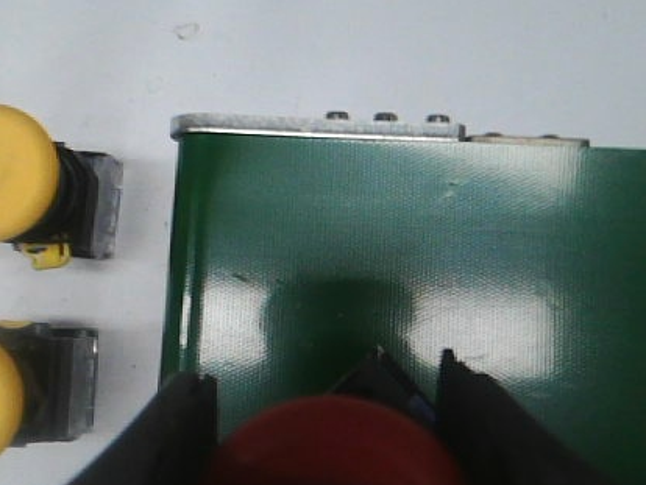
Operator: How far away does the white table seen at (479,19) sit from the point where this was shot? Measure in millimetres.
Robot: about 280 millimetres
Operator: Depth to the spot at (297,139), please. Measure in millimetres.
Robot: about 206 millimetres
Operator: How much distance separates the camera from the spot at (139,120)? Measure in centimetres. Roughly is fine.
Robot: about 28 centimetres
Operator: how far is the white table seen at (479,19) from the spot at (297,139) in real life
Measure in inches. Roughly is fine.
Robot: about 4 inches
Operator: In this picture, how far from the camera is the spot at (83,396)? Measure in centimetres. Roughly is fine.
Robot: about 26 centimetres
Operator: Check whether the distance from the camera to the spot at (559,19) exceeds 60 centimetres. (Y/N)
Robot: N
